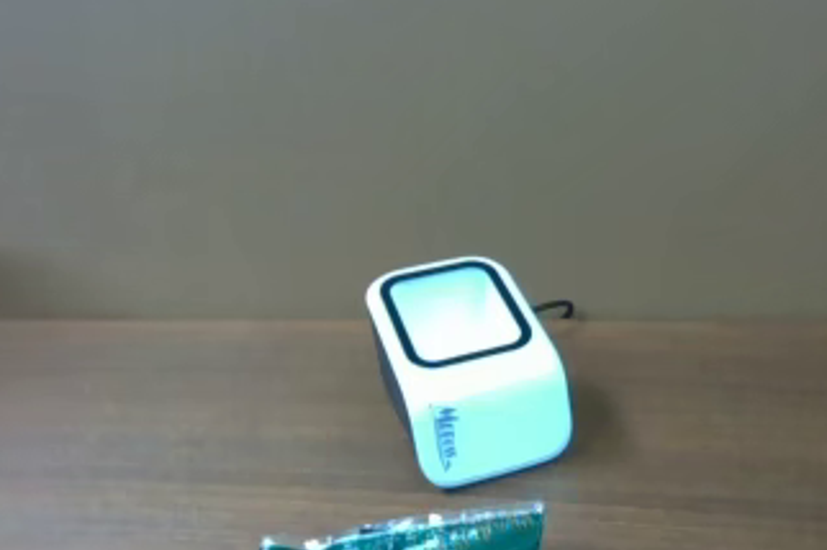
**Question:** how wide would u say the white square scanner is
In centimetres, please. Just the number.
**Answer:** 9.1

